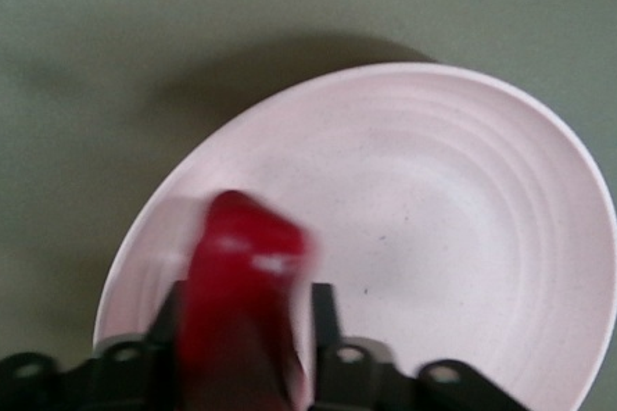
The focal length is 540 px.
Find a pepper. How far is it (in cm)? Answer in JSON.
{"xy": [237, 326], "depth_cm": 13.2}
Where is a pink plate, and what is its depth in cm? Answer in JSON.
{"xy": [462, 222], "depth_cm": 20.9}
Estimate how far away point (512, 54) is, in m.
0.206
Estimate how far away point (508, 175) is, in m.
0.205
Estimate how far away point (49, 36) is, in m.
0.168
